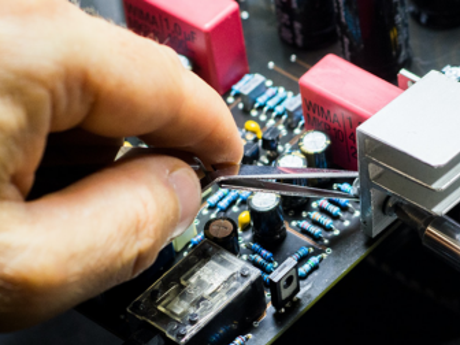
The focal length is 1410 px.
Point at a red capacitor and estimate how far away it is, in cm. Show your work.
Location: (341, 104)
Endpoints: (340, 58), (342, 167)
Span in the image = √((342 − 340)² + (167 − 58)²) = 109 px
Real span ≈ 2.2 cm
Depth = focal length × real span ÷ span in the image = 1410 × 2.2 ÷ 109 = 28.5 cm
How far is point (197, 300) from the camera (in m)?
0.256
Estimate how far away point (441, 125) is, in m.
0.252
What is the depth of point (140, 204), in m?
0.219
